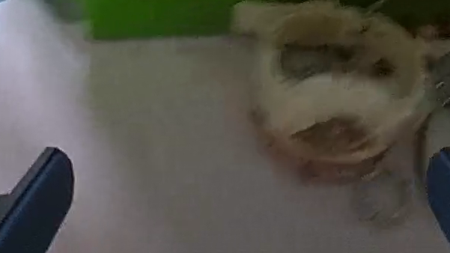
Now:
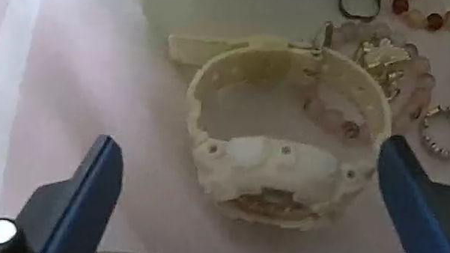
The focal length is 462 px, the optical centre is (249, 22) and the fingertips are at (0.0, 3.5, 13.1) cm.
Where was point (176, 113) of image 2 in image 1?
[115, 178]
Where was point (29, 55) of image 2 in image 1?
out of view
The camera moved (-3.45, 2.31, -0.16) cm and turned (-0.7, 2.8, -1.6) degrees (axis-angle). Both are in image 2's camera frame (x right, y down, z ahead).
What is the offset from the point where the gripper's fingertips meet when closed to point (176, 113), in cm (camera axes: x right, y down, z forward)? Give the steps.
Match in image 1: (115, 178)
Lens distortion: too large to triangulate
Estimated depth ≈ 16.1 cm
Right of the camera = (x - centre x) * depth / focal length = (176 - 249) * 16.1 / 462 = -2.5 cm
Down from the camera = (y - centre y) * depth / focal length = (113 - 22) * 16.1 / 462 = 3.2 cm
Offset = (right, down, depth) - fingertips = (-2.5, 3.2, 16.1) - (0.0, 3.5, 13.1) = (-2.5, -0.3, 3.0) cm
Would closing now pinch that exact spot? no
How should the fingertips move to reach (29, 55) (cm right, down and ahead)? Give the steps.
Match in image 1: out of view, so can't triangulate
Estimated depth ≈ 16.7 cm
Right of the camera ≈ -8.7 cm
Down from the camera ≈ 1.3 cm
Offset = (right, down, depth) - fingertips = (-8.7, 1.3, 16.7) - (0.0, 3.5, 13.1) = (-8.7, -2.2, 3.6) cm
Would closing now pinch that exact spot? no
